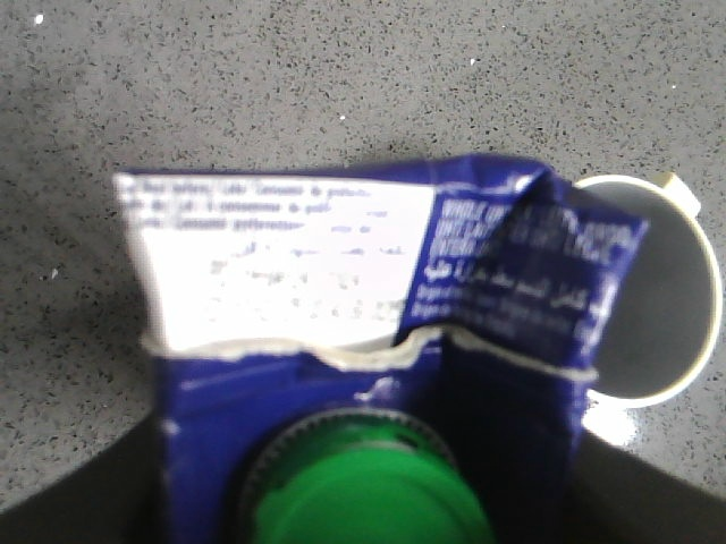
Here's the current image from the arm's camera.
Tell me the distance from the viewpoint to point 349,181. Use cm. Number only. 6.6
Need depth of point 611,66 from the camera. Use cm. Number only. 33.9
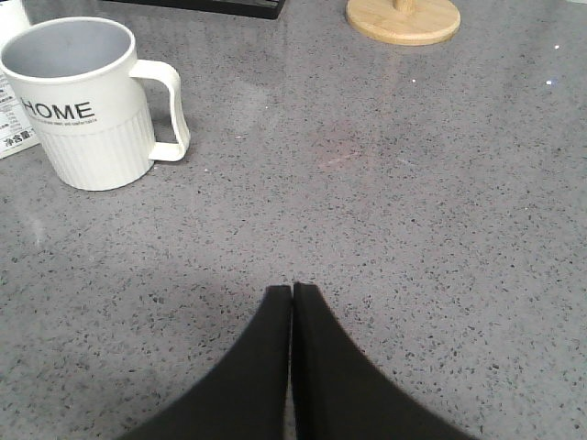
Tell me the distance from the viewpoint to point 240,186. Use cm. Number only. 34.6
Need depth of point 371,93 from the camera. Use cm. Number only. 43.3
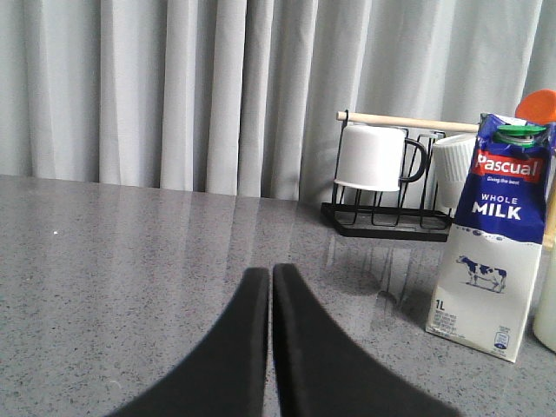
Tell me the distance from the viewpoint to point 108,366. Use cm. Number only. 30.9
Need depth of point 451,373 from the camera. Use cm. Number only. 34.8
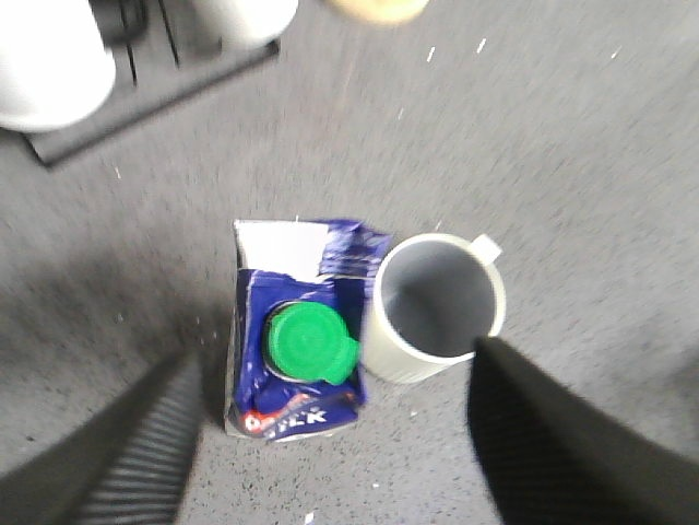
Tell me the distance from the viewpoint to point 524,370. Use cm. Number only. 9.6
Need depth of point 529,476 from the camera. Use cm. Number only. 8.4
